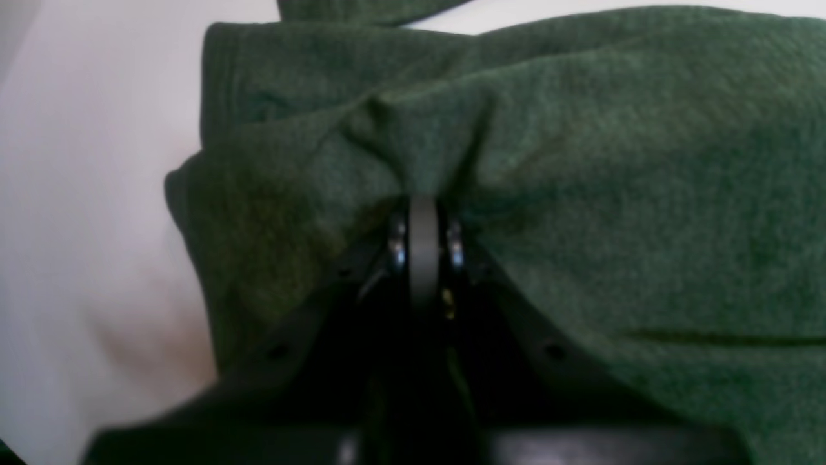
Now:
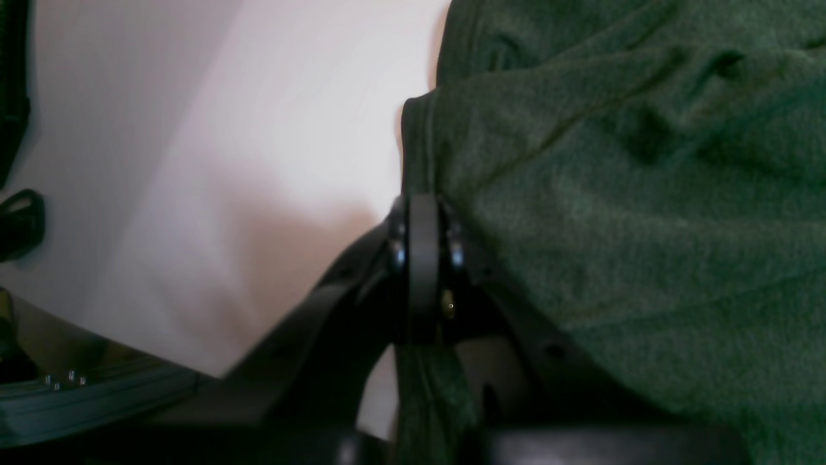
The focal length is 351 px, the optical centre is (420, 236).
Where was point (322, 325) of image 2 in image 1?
on the gripper
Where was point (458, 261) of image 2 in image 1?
on the gripper
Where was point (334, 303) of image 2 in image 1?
on the gripper
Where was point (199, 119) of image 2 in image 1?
out of view
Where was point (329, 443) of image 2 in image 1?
on the gripper
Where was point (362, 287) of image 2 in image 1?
on the gripper
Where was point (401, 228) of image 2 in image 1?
on the gripper
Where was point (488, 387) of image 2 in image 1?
on the gripper
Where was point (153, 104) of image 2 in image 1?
out of view
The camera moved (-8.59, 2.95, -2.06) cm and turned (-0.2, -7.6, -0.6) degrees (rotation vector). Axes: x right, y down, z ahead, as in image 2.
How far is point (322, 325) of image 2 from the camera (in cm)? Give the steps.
Same point in image 1: it moves with the camera, so can't triangulate
Depth by eye ≈ 6.9 cm
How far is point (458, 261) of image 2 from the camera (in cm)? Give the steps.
Same point in image 1: it moves with the camera, so can't triangulate
Depth by eye ≈ 9.3 cm
